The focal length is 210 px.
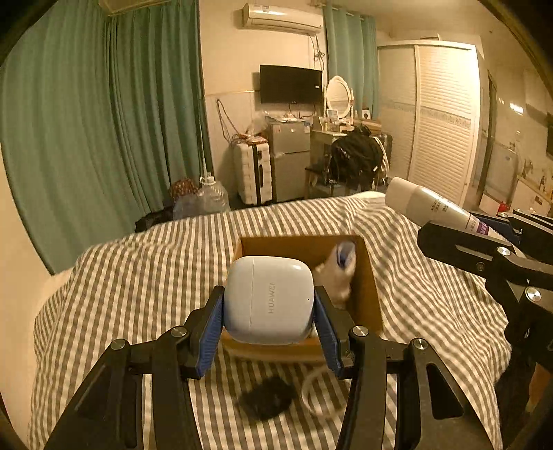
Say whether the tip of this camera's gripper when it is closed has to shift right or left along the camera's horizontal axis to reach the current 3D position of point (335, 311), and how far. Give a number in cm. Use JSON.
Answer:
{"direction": "right", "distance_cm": 3.1}

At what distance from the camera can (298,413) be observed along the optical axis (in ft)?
0.741

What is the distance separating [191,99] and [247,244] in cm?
206.0

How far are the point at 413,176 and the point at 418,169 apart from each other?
13.0 cm

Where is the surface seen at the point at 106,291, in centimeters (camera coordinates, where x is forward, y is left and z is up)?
(28.7, 28.6, -9.7)

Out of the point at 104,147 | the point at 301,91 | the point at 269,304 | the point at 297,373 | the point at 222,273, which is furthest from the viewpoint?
the point at 301,91

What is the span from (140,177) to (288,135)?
5.066 ft

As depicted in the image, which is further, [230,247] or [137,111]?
[137,111]

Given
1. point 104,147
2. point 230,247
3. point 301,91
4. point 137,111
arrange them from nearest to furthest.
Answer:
point 230,247
point 104,147
point 137,111
point 301,91

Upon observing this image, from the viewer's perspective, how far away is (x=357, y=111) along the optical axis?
2166 millimetres

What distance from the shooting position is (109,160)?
4.280 ft

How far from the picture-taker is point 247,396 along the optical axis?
0.253 m

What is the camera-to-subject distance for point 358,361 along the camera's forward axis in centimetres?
6.1

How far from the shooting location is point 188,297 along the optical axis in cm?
37.4

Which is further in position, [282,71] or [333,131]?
[333,131]

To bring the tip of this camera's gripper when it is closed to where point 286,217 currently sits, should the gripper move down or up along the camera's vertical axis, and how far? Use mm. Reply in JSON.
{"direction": "up", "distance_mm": 84}

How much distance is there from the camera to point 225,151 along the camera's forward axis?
2045 millimetres

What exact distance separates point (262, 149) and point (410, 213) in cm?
180.7

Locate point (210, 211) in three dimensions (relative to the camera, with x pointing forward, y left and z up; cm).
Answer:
(162.4, 45.9, 20.3)

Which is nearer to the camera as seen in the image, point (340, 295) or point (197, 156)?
point (340, 295)

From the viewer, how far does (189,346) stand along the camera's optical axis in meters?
0.072

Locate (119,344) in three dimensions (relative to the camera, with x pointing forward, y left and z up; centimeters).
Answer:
(6.3, 6.1, -4.4)

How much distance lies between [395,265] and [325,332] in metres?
0.378

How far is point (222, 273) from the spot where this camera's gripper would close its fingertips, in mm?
307

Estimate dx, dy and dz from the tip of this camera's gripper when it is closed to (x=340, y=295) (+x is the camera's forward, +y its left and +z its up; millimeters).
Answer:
(186, -116, -58)

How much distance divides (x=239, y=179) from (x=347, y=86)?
5.718 feet

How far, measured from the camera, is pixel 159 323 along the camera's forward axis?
0.319 m
